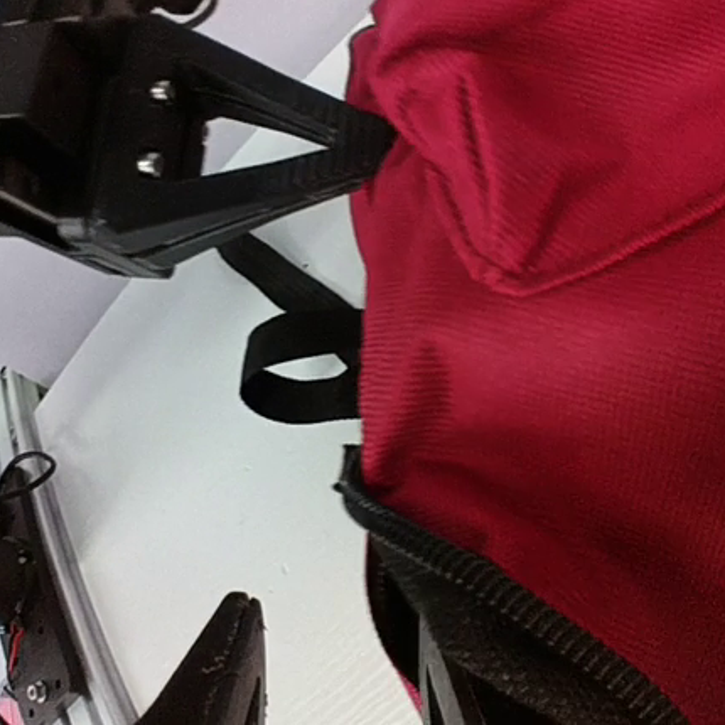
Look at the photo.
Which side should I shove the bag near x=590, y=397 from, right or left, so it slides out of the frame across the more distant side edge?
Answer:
Right
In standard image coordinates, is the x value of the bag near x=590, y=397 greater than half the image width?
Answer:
Yes
